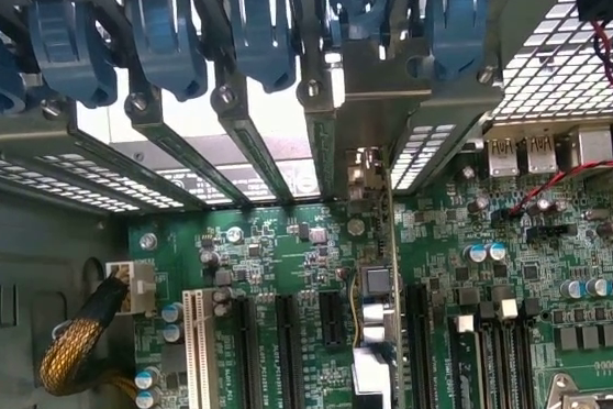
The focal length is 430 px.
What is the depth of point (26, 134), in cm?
10.1
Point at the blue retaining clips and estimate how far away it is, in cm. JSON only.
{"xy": [167, 43], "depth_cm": 8.6}
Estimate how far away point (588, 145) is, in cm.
18.3
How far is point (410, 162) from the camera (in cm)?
15.3
